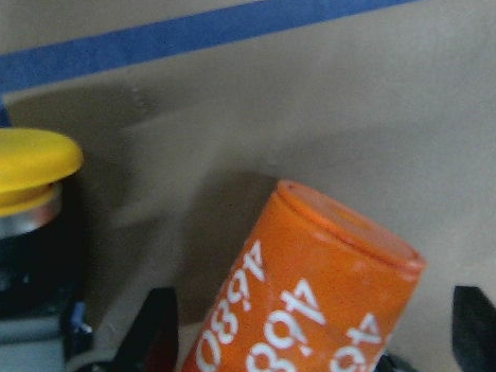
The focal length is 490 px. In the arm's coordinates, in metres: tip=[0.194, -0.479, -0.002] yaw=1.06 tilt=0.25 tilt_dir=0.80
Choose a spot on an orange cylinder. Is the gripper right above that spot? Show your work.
Orange cylinder: at (318, 286)
Spot straight below the gripper: (318, 297)
Gap right in the picture ≈ -0.012 m
Gap up in the picture ≈ 0.026 m
Picture right, in the arm's axes = (cos(yaw), sin(yaw)) = (cos(1.06), sin(1.06)) = (0.489, 0.872)
Picture up, in the arm's axes = (-sin(yaw), cos(yaw)) = (-0.872, 0.489)
Move = gap right · picture right + gap up · picture up = -0.012 · (0.489, 0.872) + 0.026 · (-0.872, 0.489) = (-0.029, 0.002) m
New position = tip + move = (0.194, -0.479) + (-0.029, 0.002) = (0.165, -0.477) m
Distance to move = √((-0.029)² + 0.002²) = 0.029 m
Lined up (within 0.02 m)? 0.029 ≥ 0.02, so no
